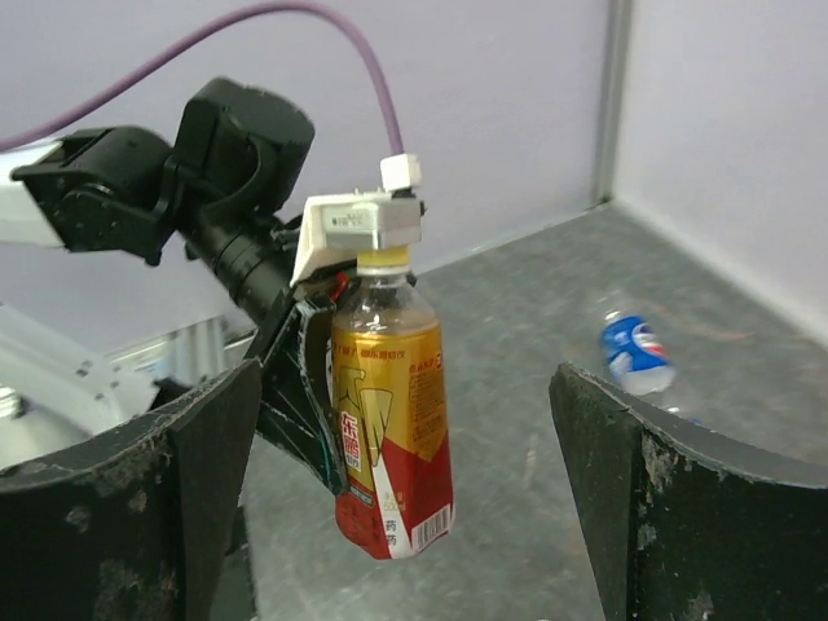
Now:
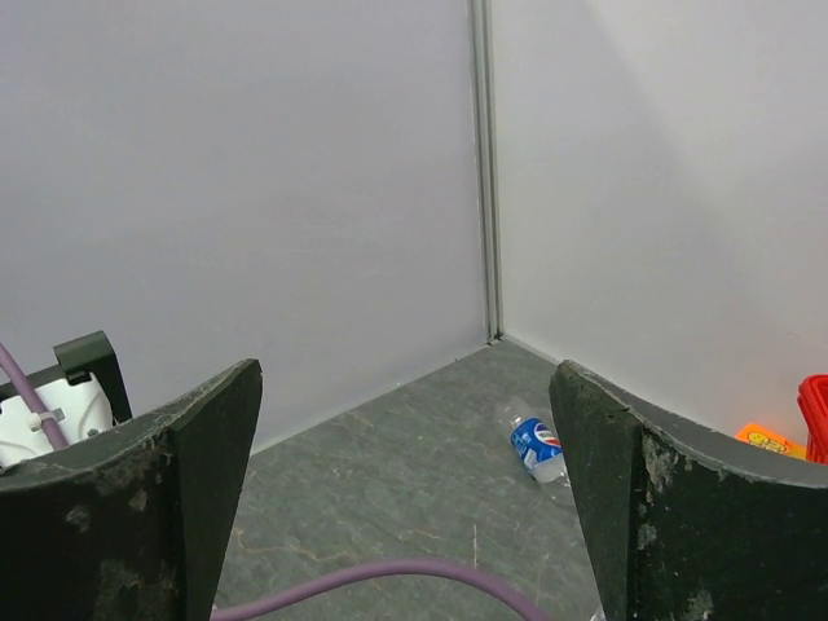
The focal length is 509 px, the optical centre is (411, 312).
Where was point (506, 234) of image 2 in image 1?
[638, 63]
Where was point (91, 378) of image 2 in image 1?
moved
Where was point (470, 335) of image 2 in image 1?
[570, 196]
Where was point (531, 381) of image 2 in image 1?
[635, 263]
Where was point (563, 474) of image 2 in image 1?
[657, 391]
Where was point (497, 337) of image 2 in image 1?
[604, 201]
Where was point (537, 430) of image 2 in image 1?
[638, 331]
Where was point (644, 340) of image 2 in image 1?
[813, 228]
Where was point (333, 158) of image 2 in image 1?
out of view
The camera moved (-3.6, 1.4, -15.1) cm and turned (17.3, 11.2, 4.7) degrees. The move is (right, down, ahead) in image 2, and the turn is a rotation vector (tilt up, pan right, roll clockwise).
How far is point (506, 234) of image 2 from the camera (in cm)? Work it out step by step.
Same point in image 1: (638, 63)
Lens distortion: small
With the camera's turn undone = (638, 63) rotated by (-17.3, -11.2, -4.7) degrees = (500, 231)
Parallax in x = 500 - 506 = -6 px, too small to triangulate
Depth by eye ~ 105.1 cm
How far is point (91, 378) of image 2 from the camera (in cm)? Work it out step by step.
Same point in image 1: it moved, so can't triangulate
Depth by eye ~ 31.1 cm
